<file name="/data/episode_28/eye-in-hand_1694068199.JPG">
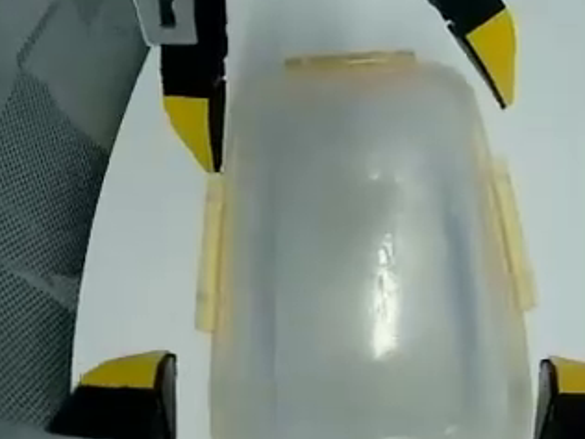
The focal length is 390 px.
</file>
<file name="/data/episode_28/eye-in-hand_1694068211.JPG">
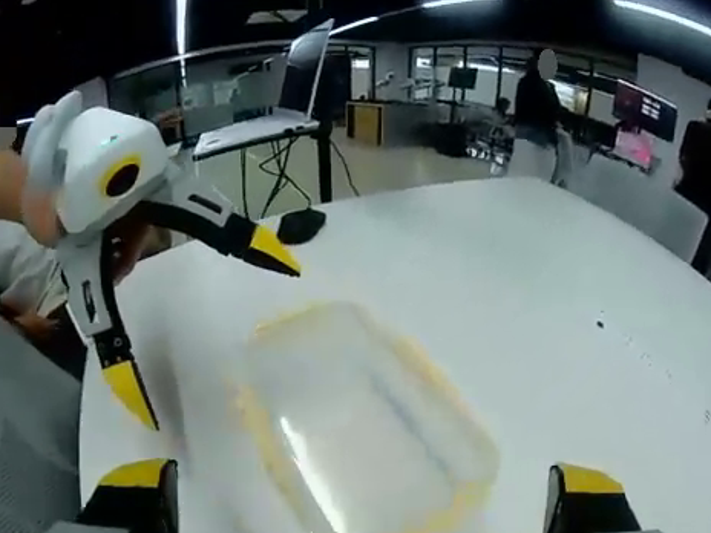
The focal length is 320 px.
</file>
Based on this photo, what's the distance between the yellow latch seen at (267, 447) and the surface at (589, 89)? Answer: ~490.5 centimetres
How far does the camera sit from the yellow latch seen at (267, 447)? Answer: ~21.4 centimetres
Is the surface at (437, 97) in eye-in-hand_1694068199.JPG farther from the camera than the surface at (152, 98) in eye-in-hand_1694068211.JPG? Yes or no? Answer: no
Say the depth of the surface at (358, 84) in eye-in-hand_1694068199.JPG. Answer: ~24.8 centimetres
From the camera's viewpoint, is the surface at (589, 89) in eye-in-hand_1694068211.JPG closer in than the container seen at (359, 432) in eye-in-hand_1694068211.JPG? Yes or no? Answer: no
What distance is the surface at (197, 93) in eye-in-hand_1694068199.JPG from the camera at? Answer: ~15.4 centimetres
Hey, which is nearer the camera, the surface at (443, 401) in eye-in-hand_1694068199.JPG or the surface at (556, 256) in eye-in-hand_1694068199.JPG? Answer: the surface at (443, 401) in eye-in-hand_1694068199.JPG
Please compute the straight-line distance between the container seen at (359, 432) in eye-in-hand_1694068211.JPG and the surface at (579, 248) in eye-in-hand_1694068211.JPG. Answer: ~52.6 centimetres
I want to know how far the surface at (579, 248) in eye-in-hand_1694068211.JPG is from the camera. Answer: ~49.9 centimetres
